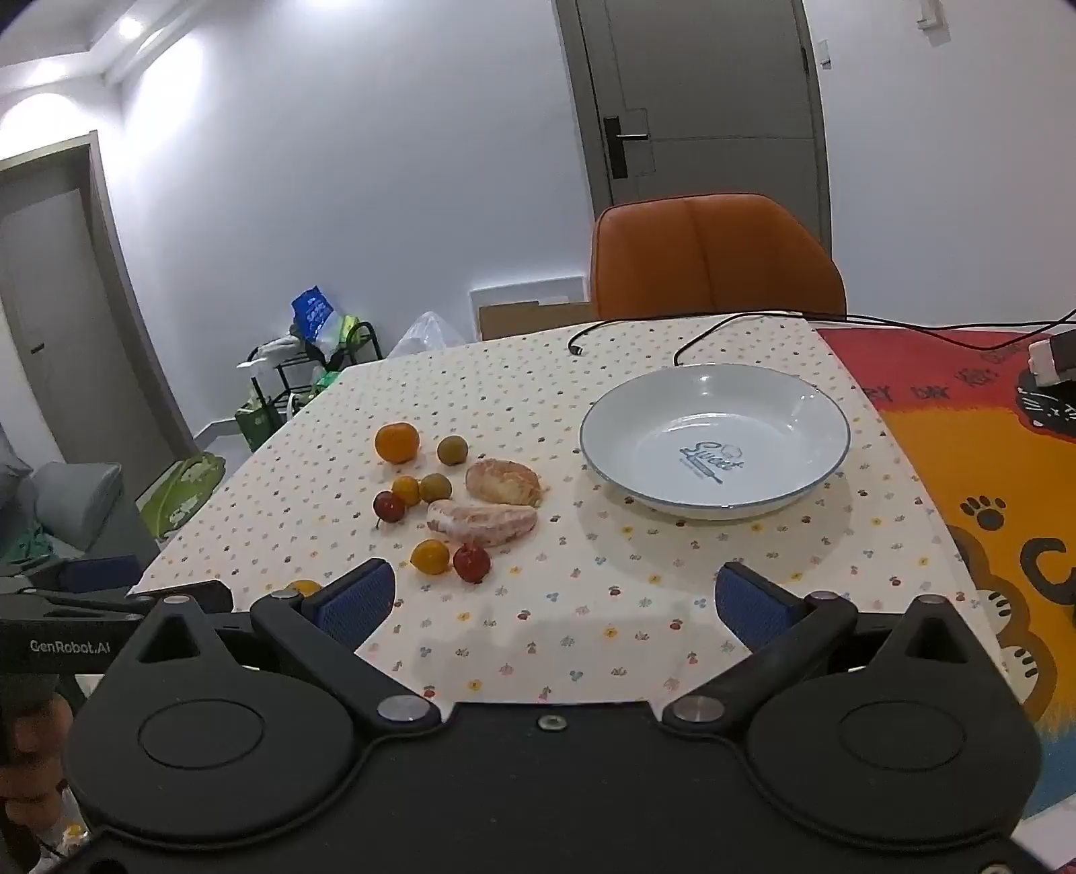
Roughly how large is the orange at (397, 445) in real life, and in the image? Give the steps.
Physical size ≈ 3.9 cm
Edge pixels: (397, 423), (397, 464)
Size in pixels = 464 − 423 = 41 px
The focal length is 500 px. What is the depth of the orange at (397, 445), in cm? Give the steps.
Distance = focal length × physical size / size in pixels = 500 × 3.9 / 41 = 47.6 cm
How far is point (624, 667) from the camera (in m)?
0.248
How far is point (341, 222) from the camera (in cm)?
181.8
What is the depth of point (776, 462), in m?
0.363
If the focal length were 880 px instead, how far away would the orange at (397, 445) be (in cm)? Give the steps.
Distance = focal length × physical size / size in pixels = 880 × 3.9 / 41 = 83.7 cm
